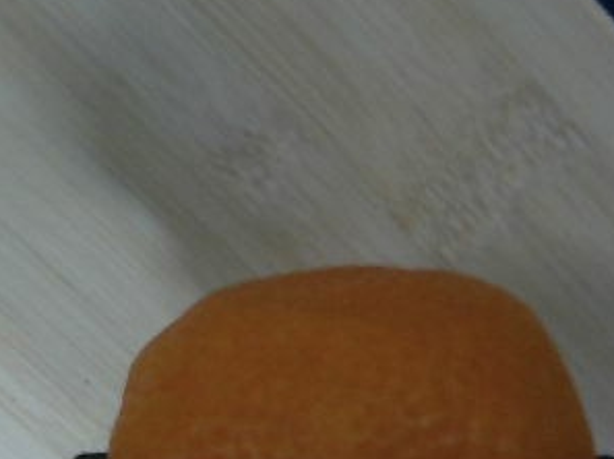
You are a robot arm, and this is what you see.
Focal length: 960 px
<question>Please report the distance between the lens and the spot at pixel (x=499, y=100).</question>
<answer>19.1 cm</answer>
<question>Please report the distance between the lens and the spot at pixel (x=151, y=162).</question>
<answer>19.3 cm</answer>
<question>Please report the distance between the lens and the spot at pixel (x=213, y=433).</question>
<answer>12.4 cm</answer>
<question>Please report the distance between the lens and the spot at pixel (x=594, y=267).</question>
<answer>20.2 cm</answer>
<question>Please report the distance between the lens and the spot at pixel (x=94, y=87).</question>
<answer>18.8 cm</answer>
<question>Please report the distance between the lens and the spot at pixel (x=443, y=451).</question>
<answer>12.1 cm</answer>
